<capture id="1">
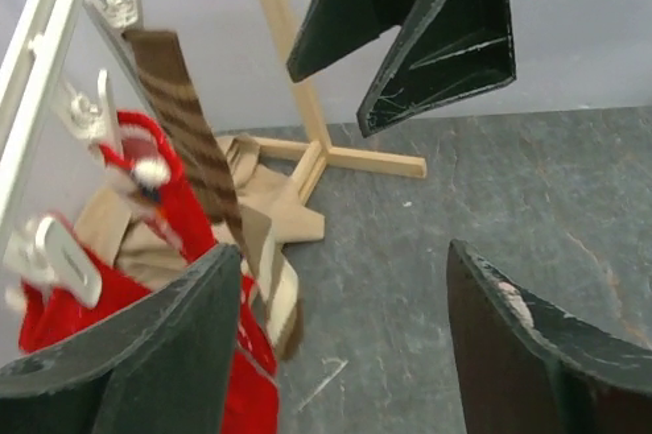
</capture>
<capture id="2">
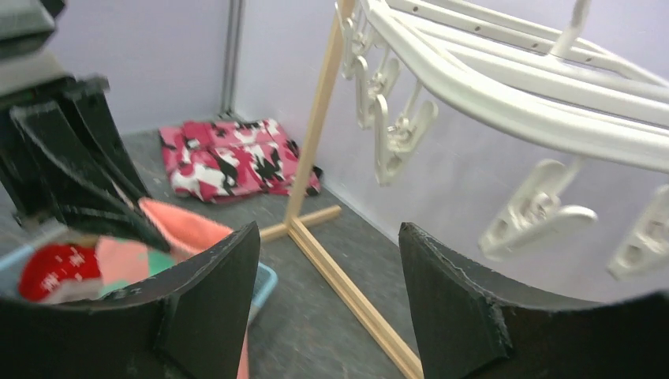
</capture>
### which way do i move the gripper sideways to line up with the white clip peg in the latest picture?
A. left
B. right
B. right

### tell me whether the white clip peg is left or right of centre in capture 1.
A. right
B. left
B. left

